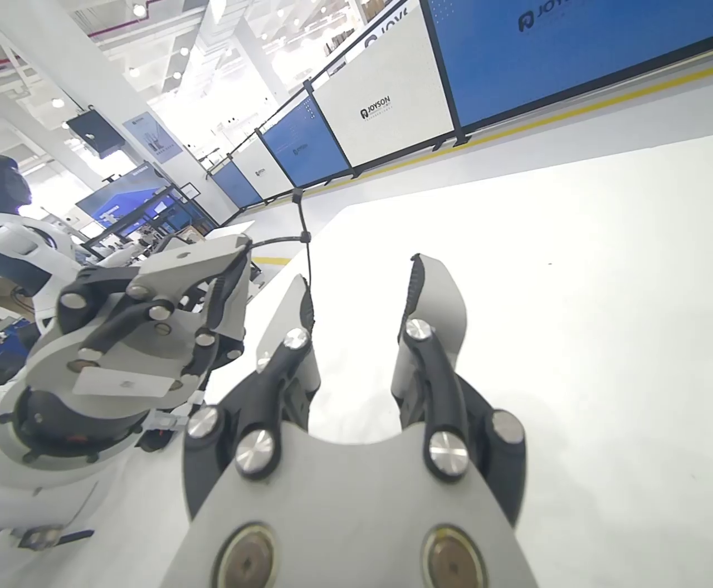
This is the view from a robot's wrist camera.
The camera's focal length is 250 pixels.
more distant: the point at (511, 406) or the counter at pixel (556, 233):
counter at pixel (556, 233)
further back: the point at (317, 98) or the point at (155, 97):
point at (155, 97)
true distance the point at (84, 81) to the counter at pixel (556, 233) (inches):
182.8
